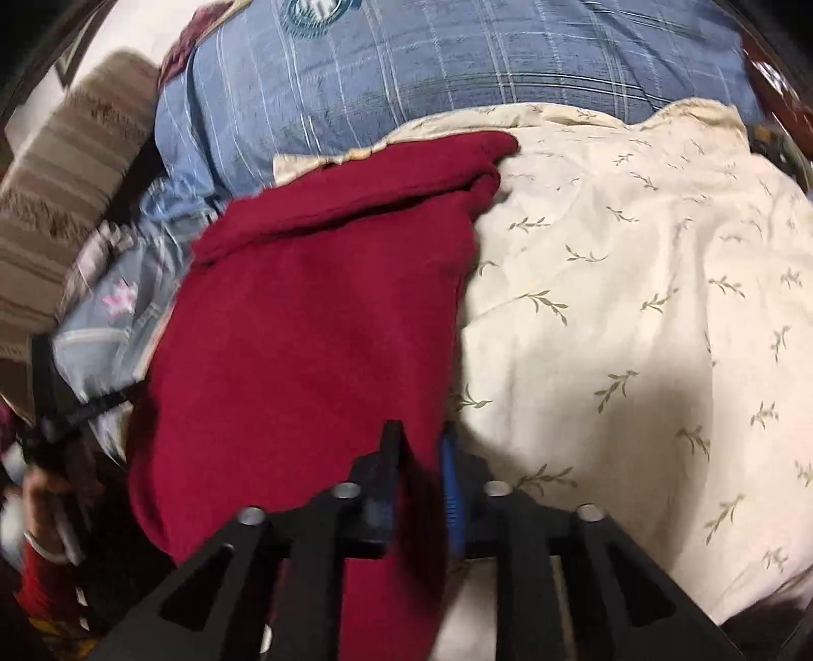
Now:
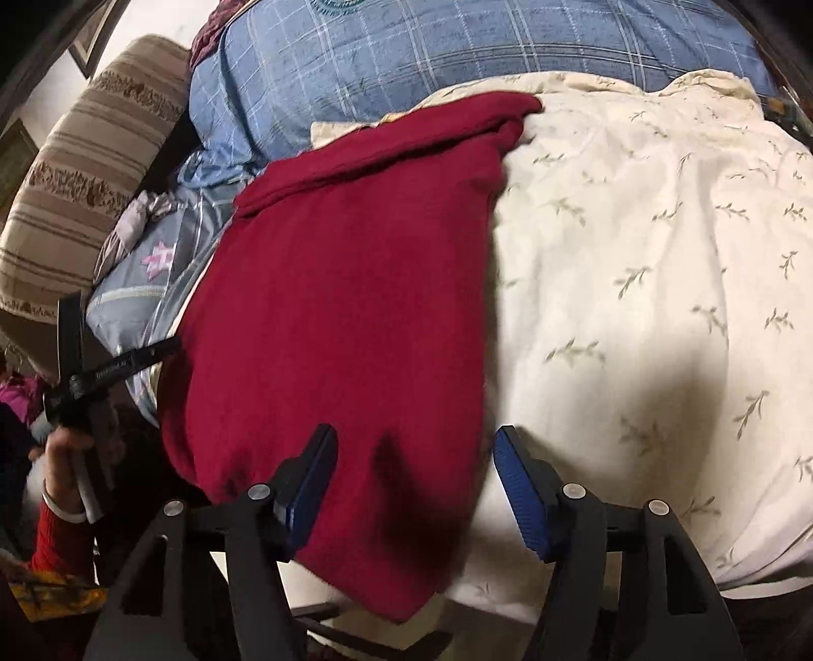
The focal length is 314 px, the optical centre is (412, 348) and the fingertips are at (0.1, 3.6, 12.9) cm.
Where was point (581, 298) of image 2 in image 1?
[558, 414]
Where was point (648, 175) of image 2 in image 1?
[638, 244]
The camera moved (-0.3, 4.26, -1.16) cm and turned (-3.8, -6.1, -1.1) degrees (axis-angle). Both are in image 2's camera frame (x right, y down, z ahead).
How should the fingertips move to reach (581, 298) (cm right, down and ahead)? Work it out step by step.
In image 1: (558, 414)
Lens distortion: too large to triangulate
Depth ≈ 12.3 cm
Right of the camera ≈ 7.5 cm
Down from the camera ≈ -2.2 cm
From the fingertips = (right, down, depth) - fingertips = (7.5, -2.2, 12.3) - (0.1, 3.6, 12.9) = (7.4, -5.8, -0.6) cm
Is that point where the fingertips would close? no
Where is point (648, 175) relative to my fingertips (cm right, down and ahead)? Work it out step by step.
In image 1: (638, 244)
Lens distortion: too large to triangulate
Depth ≈ 13.2 cm
Right of the camera ≈ 14.8 cm
Down from the camera ≈ -10.8 cm
From the fingertips = (right, down, depth) - fingertips = (14.8, -10.8, 13.2) - (0.1, 3.6, 12.9) = (14.7, -14.4, 0.3) cm
Is that point where the fingertips would close? no
